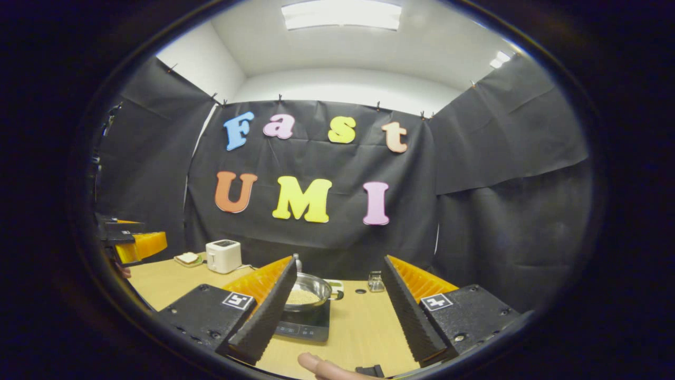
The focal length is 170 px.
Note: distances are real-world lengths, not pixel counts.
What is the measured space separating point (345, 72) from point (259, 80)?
3.690 ft

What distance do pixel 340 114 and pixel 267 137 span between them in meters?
0.61

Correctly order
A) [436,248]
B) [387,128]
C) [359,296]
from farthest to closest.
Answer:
[387,128] > [436,248] > [359,296]

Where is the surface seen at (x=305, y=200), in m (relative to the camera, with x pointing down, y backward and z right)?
(0.043, -1.076, -0.224)

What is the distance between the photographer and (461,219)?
2.611ft

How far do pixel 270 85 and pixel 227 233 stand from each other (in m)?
1.88

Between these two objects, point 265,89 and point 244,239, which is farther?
point 265,89

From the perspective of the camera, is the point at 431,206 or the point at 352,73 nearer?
the point at 431,206

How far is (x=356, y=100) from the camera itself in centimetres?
132.2

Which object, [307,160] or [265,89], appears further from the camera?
[265,89]

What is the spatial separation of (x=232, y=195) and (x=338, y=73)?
198.6 centimetres

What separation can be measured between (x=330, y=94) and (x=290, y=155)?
87.2 centimetres

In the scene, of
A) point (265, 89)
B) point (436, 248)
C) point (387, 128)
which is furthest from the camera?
point (265, 89)

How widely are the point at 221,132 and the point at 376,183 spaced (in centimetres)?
125.4

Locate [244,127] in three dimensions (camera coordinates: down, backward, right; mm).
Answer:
(-580, -1060, -735)

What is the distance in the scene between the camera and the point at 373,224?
1036 mm

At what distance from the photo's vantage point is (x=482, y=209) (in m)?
0.65

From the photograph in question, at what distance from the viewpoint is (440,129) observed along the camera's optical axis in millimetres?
1124

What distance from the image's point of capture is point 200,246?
797 millimetres

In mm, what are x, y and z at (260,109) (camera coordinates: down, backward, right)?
(-799, -1127, -661)

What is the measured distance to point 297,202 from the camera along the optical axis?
1.07 m

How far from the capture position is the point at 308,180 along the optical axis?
3.632 ft

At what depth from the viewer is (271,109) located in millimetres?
1153
